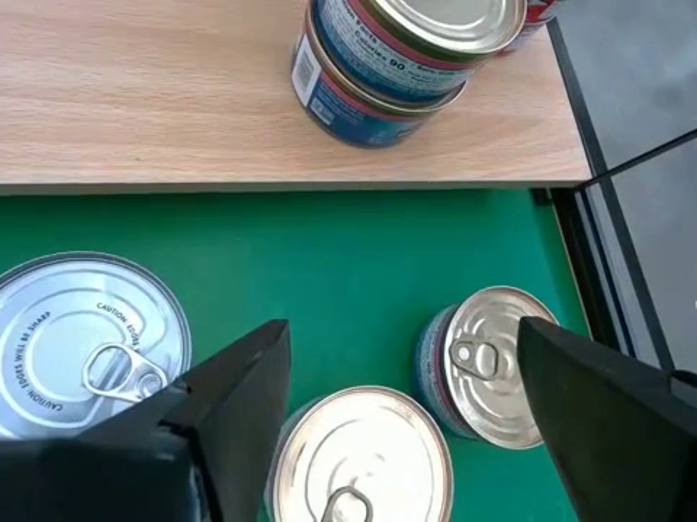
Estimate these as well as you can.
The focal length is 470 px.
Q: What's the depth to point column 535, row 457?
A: ~29.3 cm
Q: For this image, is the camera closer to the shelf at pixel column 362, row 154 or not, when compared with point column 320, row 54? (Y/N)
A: N
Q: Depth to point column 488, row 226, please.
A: ~33.0 cm
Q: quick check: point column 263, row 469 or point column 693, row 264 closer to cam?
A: Point column 263, row 469
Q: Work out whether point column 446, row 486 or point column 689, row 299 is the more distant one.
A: Point column 689, row 299
